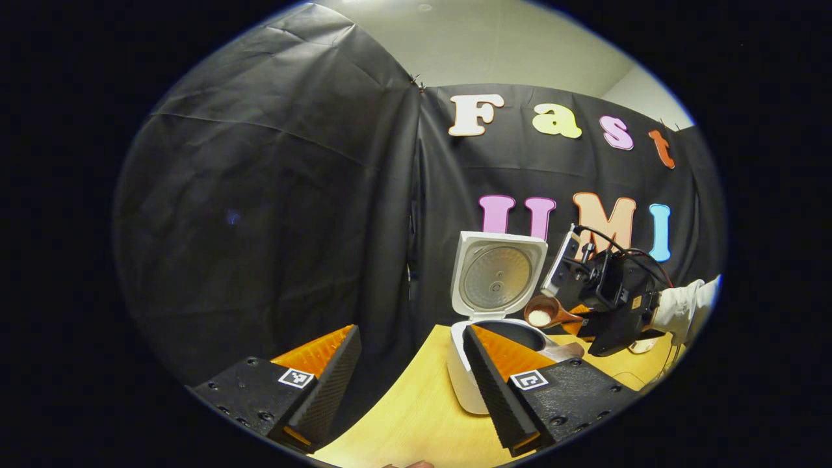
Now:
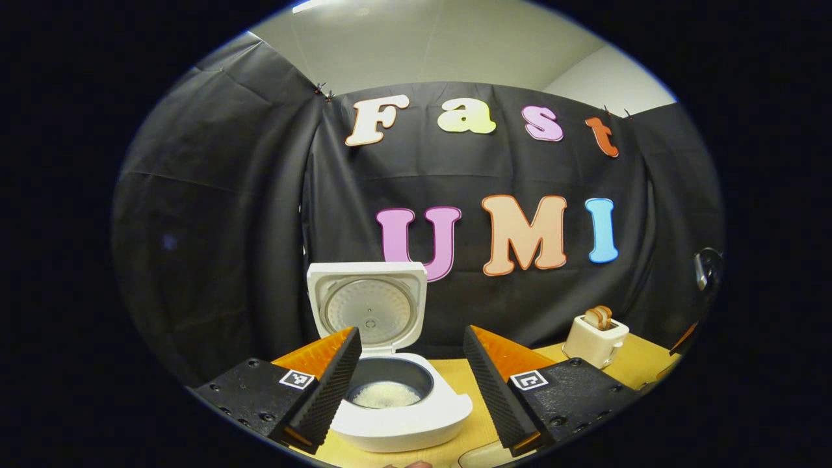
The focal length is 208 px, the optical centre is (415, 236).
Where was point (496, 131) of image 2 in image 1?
[582, 137]
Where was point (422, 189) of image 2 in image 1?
[522, 180]
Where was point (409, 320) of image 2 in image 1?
[525, 287]
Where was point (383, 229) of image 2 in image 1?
[484, 212]
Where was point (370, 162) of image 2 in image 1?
[475, 152]
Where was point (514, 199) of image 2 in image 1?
[597, 197]
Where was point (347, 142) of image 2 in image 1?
[450, 131]
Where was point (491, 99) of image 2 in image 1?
[574, 106]
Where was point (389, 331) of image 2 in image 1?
[507, 296]
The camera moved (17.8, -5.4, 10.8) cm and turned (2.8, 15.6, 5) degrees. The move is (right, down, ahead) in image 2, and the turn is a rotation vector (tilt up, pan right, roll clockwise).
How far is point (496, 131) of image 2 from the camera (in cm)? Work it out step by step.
Same point in image 1: (582, 137)
Lens distortion: too large to triangulate
Depth by eye ≈ 68.1 cm
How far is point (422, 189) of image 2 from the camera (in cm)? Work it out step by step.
Same point in image 1: (522, 180)
Lens distortion: too large to triangulate
Depth by eye ≈ 73.2 cm
